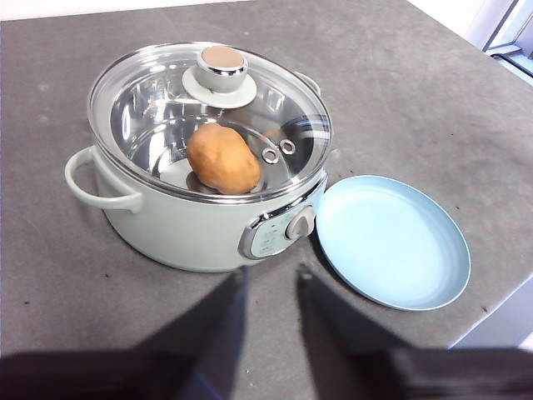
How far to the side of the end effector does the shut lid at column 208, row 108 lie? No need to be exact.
61 millimeters left
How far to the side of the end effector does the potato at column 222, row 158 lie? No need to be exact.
52 millimeters left
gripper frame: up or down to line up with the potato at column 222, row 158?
Down
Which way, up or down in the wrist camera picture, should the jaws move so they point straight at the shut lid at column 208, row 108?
Up
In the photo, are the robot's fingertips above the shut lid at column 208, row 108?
No
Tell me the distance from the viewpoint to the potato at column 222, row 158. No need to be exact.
390 millimeters
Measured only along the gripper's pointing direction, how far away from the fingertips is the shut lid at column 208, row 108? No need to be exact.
251 millimeters
